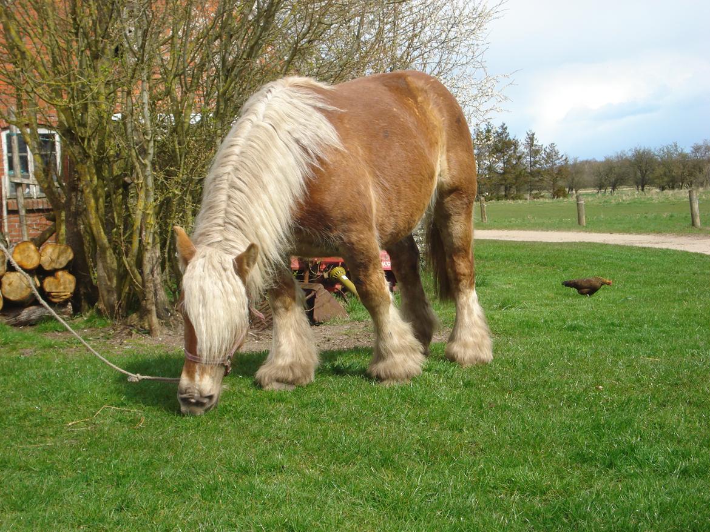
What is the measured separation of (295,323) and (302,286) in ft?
10.3

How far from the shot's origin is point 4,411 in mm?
4363

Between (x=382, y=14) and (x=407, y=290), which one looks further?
(x=382, y=14)

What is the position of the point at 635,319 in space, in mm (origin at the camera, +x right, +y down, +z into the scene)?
(3224, 618, 7414)

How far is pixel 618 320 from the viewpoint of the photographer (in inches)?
292

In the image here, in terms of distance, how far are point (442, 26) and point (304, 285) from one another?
657cm

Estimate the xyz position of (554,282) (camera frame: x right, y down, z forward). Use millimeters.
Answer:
(3573, 287, 11508)

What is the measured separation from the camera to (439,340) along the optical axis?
6805 mm

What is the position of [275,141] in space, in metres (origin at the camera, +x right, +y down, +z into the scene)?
(-0.54, -0.85, 4.39)

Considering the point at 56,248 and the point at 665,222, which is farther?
the point at 665,222

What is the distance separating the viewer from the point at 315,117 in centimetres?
468

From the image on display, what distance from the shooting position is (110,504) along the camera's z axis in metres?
3.03

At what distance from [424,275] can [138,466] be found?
12.1 feet

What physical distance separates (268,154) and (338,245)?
0.81 meters

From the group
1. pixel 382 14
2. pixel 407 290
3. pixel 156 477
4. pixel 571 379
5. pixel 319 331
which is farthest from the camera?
pixel 382 14

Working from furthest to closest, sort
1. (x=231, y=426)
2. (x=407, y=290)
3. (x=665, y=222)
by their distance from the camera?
1. (x=665, y=222)
2. (x=407, y=290)
3. (x=231, y=426)

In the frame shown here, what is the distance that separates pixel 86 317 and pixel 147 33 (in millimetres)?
3600

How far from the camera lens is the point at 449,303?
20.6 feet

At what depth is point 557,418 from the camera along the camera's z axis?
3961 mm

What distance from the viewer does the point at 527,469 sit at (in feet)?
10.8

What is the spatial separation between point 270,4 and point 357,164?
292 cm

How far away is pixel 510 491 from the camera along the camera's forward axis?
3.11 meters
